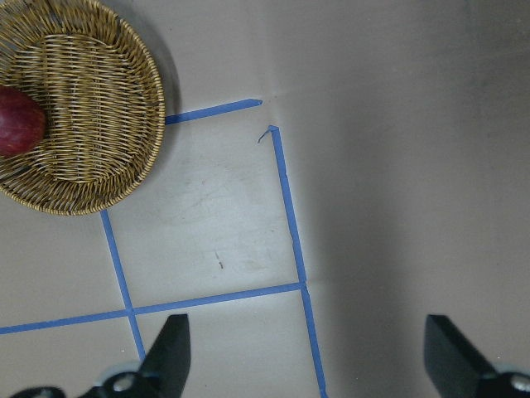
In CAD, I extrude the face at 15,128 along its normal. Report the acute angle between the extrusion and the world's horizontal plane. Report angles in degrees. 37 degrees
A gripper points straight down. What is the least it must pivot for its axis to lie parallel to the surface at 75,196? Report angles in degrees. 43 degrees
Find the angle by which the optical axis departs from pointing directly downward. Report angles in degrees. 12 degrees
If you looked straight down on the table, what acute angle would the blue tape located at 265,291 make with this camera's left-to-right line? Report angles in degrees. 11 degrees
